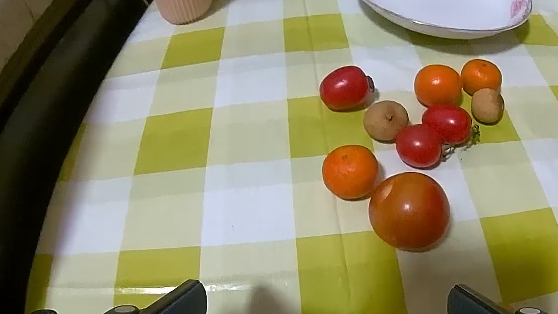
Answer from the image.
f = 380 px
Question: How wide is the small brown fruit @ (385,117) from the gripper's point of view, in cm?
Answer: To fit around the small brown fruit @ (385,117), the fingers should spread 2.9 centimetres.

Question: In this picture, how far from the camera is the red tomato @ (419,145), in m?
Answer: The red tomato @ (419,145) lies at roughly 0.229 metres from the camera.

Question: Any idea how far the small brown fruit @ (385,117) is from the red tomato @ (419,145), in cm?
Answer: Going straight from the small brown fruit @ (385,117) to the red tomato @ (419,145) covers 2.8 centimetres.

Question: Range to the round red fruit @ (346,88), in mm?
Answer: The camera is separated from the round red fruit @ (346,88) by 252 millimetres.

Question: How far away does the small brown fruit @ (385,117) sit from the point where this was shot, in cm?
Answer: The small brown fruit @ (385,117) lies at roughly 23.5 centimetres from the camera.

